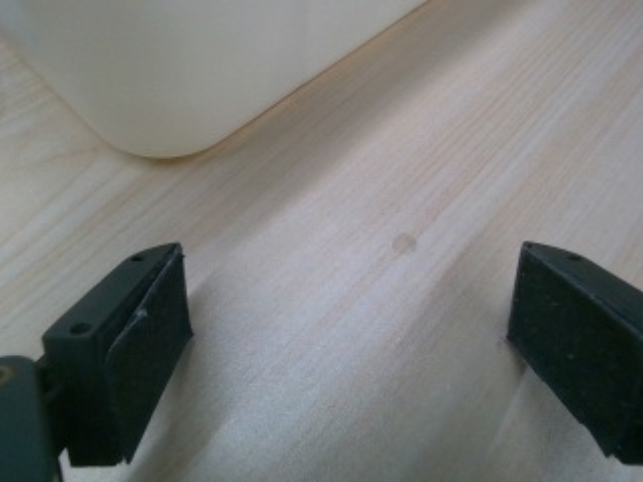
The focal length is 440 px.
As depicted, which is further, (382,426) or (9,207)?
(9,207)

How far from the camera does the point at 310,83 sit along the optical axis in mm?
144

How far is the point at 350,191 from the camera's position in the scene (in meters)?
0.124

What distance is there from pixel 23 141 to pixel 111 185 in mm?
34

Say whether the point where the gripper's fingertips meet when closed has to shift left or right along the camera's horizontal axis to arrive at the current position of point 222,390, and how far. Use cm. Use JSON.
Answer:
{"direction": "left", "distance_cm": 2.8}

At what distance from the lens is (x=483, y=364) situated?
102 mm

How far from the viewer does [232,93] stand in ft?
0.378

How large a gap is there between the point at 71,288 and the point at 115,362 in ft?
0.188

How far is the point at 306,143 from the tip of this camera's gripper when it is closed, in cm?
4.2

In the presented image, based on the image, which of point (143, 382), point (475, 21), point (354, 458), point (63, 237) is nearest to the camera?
point (143, 382)

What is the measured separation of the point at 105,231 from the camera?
115 mm

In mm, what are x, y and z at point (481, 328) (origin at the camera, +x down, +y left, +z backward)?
(21, -38, -106)

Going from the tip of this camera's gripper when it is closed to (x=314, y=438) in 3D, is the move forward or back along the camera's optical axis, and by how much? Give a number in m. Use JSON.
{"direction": "back", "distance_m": 0.021}

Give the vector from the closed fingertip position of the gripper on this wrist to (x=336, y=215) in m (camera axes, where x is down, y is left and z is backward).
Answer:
(-0.014, 0.002, -0.006)

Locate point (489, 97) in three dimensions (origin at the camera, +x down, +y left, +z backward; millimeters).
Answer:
(-47, -55, -144)

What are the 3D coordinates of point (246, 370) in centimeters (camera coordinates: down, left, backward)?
(3.0, 1.7, -9.9)

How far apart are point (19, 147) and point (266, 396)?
10.5cm

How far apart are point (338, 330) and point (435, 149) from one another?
0.064 m

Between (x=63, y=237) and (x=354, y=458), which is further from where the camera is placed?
(x=63, y=237)

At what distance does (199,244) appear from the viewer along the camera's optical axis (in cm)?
11.4

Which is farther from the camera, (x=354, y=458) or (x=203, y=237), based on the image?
(x=203, y=237)

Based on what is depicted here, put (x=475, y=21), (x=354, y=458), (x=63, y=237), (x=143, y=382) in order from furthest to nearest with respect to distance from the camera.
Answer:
1. (x=475, y=21)
2. (x=63, y=237)
3. (x=354, y=458)
4. (x=143, y=382)

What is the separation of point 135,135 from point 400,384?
0.302 ft

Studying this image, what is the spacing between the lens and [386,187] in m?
0.125

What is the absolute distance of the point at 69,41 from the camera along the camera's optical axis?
91mm

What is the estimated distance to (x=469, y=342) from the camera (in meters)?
0.104

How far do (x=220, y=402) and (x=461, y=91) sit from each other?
12.0 cm
